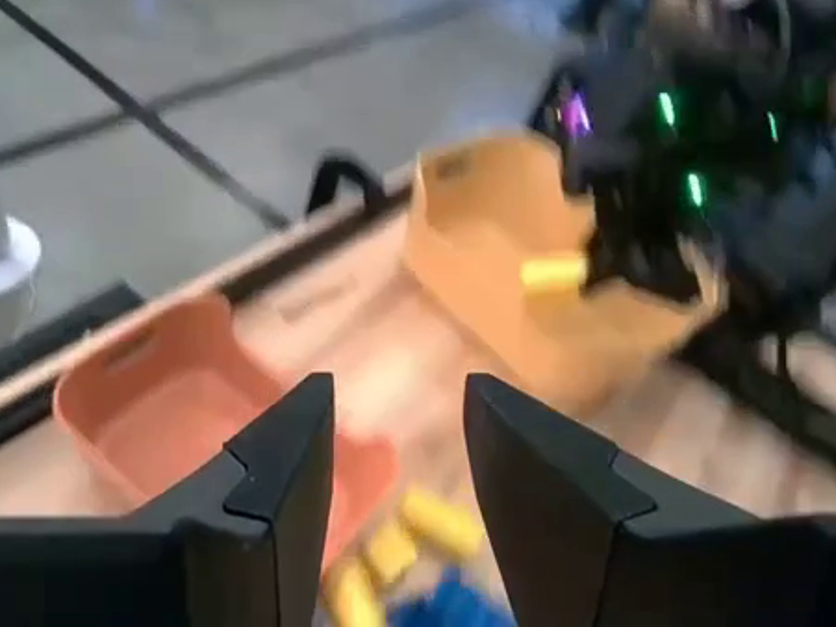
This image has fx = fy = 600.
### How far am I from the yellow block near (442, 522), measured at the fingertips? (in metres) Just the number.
0.355

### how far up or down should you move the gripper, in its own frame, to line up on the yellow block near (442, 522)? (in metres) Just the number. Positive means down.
0.242

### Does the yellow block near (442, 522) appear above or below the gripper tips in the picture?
below

